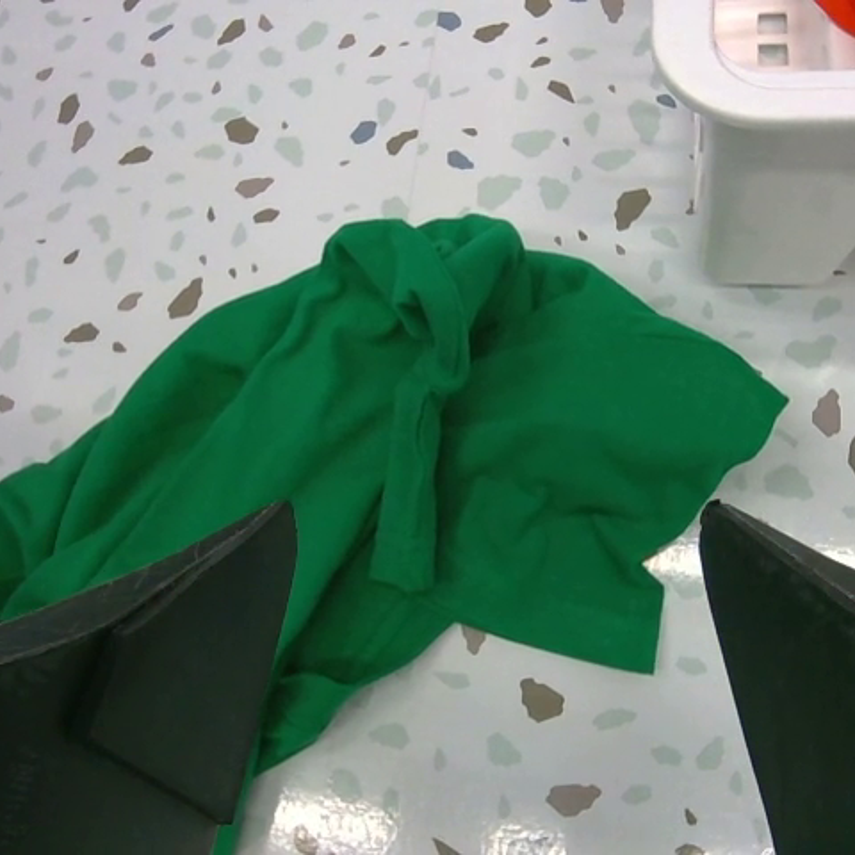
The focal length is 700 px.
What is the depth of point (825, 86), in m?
0.177
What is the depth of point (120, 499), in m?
0.311
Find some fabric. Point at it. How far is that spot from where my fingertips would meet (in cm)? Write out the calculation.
Where the fingertips would meet: at (495, 523), depth ~ 14.9 cm
Fabric: at (485, 431), depth ~ 27.3 cm
Ahead = object depth - fingertip depth = 27.3 - 14.9 = 12.4 cm
Right of the fingertips ~ -0.5 cm
Down from the fingertips ~ -2.0 cm
Distance = sqrt(ahead**2 + right**2 + down**2) = sqrt(12.4**2 + (-0.5)**2 + (-2.0)**2) = 12.6 cm
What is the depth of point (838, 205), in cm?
24.0
